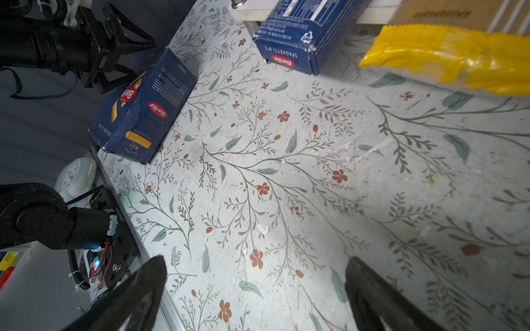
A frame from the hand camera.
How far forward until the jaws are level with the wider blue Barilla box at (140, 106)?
Approximately 25.4 centimetres.
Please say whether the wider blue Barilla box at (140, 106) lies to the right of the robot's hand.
No
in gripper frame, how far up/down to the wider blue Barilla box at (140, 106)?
Up by 2.7 centimetres.
